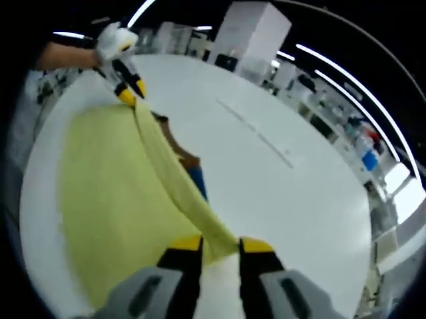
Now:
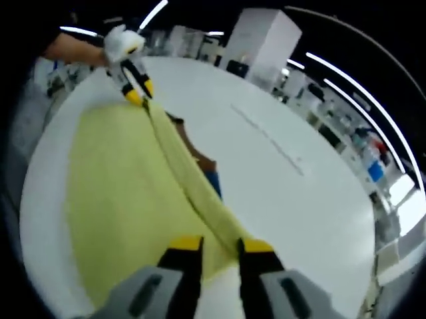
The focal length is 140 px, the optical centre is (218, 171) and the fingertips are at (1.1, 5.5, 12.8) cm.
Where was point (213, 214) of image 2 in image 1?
[197, 214]
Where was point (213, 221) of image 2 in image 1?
[197, 220]
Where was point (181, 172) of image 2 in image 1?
[164, 172]
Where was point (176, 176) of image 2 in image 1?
[159, 176]
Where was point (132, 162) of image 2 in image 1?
[120, 164]
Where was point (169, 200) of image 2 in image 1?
[154, 198]
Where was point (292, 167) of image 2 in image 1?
[281, 160]
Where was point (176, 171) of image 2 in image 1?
[159, 171]
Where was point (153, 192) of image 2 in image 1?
[140, 191]
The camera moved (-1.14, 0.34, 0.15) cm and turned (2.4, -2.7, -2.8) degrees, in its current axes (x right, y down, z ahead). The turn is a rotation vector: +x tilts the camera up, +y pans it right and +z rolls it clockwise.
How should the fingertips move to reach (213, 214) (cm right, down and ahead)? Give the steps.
In image 1: (197, 214)
Lens distortion: small
With the camera's turn undone = (197, 214) rotated by (-2.4, 2.7, 2.8) degrees = (201, 219)
Parallax in x = 201 - 213 = -12 px
Pixels from centre = 201 - 218 = -17 px
Depth = (focal length * move right - pixels from centre * move ahead) / parallax = (140 * (-1.14) - (-17) * 0.15) / (-12) = (-159.6 - (-2.55)) / (-12) = -157.05 / (-12) = 13.1 cm
Right of the camera ~ -0.4 cm
Down from the camera ~ 4.3 cm
From the fingertips = (right, down, depth) - fingertips = (-0.4, 4.3, 13.1) - (1.1, 5.5, 12.8) = (-1.5, -1.2, 0.3) cm
If I closed now, would that point be between the fingertips? maybe
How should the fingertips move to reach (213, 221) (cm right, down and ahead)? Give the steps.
In image 1: (197, 220)
Lens distortion: small
With the camera's turn undone = (197, 220) rotated by (-2.4, 2.7, 2.8) degrees = (201, 225)
Parallax in x = 201 - 213 = -12 px
Pixels from centre = 201 - 218 = -17 px
Depth = (focal length * move right - pixels from centre * move ahead) / parallax = (140 * (-1.14) - (-17) * 0.15) / (-12) = (-159.6 - (-2.55)) / (-12) = -157.05 / (-12) = 13.1 cm
Right of the camera ~ -0.5 cm
Down from the camera ~ 5.0 cm
From the fingertips = (right, down, depth) - fingertips = (-0.5, 5.0, 13.1) - (1.1, 5.5, 12.8) = (-1.6, -0.5, 0.3) cm
If I closed now, would that point be between the fingertips? yes
